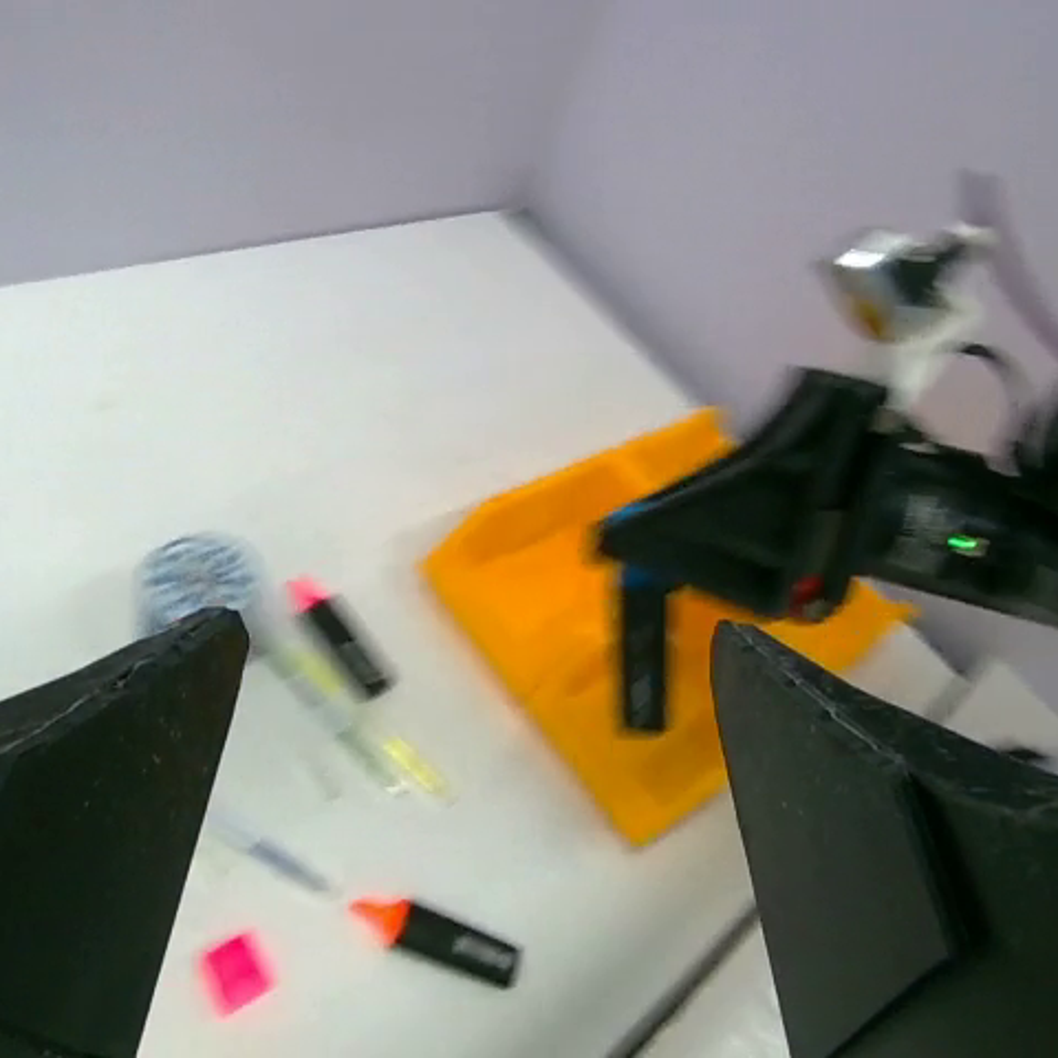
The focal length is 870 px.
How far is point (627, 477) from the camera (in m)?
0.669
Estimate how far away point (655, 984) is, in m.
0.517
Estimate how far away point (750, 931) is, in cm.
55.5
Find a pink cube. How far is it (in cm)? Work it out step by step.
Pixel: (234, 970)
Endpoints: (218, 944), (250, 1002)
Span in pixels = sqrt((250 - 218)^2 + (1002 - 944)^2) = 66 px
Physical span ≈ 3.3 cm
Depth = focal length * physical span / span in pixels = 870 * 3.3 / 66 = 43.5 cm
